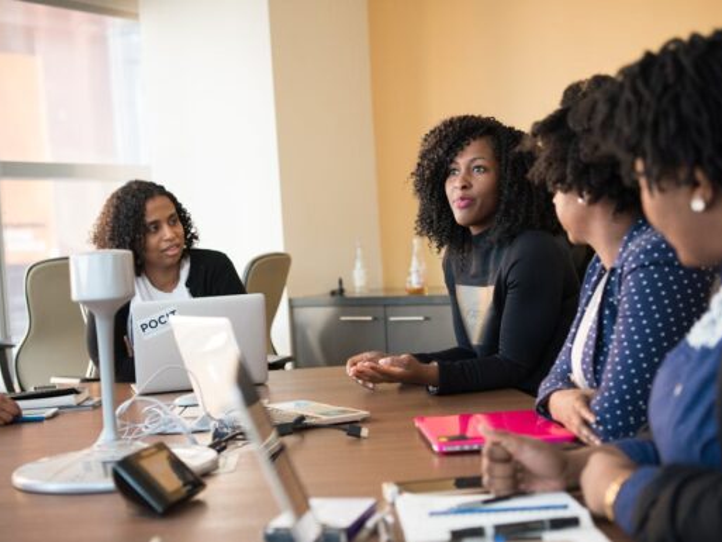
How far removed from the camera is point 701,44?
1.02 m

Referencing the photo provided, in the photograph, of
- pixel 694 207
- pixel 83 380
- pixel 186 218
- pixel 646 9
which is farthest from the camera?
pixel 646 9

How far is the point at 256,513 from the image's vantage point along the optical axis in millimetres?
1294

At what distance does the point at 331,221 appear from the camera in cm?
484

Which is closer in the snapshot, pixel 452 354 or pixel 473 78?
pixel 452 354

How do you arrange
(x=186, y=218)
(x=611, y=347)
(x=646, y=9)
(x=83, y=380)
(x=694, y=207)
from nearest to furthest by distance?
(x=694, y=207), (x=611, y=347), (x=83, y=380), (x=186, y=218), (x=646, y=9)

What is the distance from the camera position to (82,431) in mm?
1994

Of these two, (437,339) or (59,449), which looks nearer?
(59,449)

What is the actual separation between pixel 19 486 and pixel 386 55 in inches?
155

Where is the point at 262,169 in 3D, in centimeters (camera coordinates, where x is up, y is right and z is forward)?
(54, -52, 464)

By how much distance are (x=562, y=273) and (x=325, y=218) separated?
2693 millimetres

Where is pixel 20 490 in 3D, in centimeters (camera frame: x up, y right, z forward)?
(-38, -59, 151)

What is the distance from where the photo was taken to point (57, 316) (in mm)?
3772

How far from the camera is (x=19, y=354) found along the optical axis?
12.2 ft

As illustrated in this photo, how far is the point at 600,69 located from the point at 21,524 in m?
3.77

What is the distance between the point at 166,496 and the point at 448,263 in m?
1.50

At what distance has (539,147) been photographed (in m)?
1.77

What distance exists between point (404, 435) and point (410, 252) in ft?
10.9

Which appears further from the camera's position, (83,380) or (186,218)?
(186,218)

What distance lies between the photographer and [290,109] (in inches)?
182

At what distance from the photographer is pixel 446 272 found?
105 inches

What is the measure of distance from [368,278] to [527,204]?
2.65m

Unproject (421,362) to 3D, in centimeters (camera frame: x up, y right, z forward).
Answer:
(-24, 16, 229)
